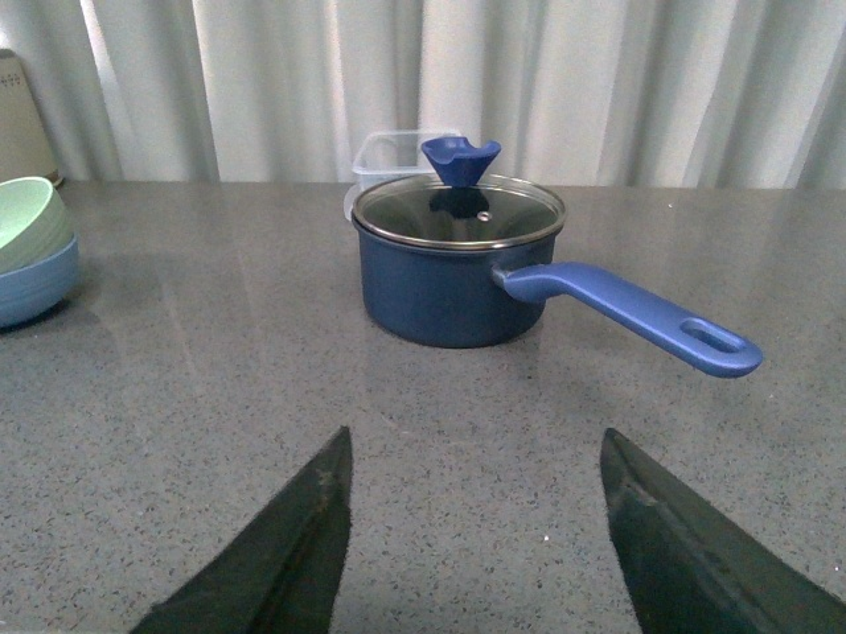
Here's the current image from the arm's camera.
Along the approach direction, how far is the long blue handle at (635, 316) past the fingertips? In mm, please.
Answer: 157
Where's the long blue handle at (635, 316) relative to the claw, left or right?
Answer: right
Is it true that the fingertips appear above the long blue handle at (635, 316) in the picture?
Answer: no
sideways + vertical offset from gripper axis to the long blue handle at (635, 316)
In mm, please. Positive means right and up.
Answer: [99, -60]
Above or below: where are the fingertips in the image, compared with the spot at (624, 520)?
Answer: above
